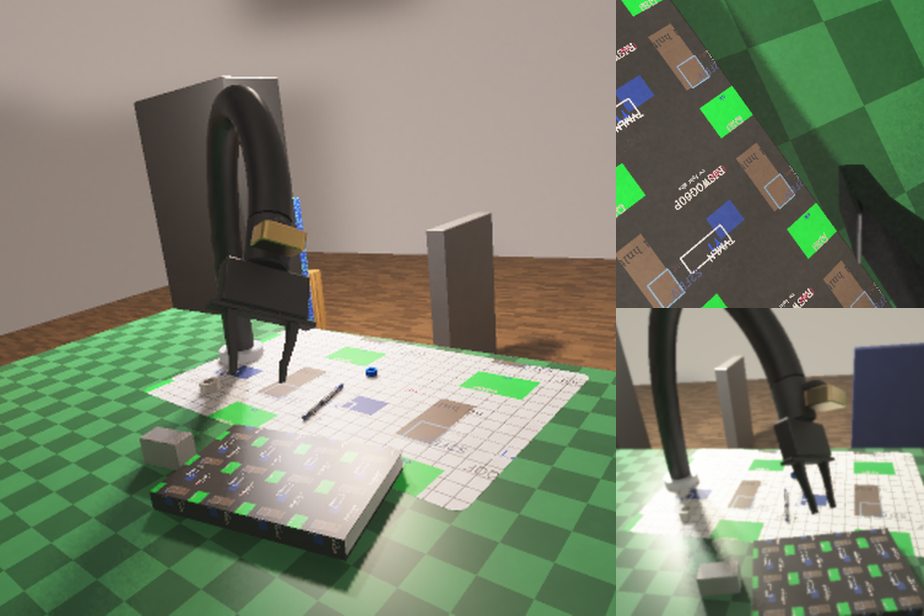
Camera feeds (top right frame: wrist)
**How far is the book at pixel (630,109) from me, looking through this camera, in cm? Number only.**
26.1

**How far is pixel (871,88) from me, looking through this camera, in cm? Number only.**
34.5

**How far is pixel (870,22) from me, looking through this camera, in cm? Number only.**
35.4

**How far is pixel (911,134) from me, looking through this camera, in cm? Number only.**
35.0

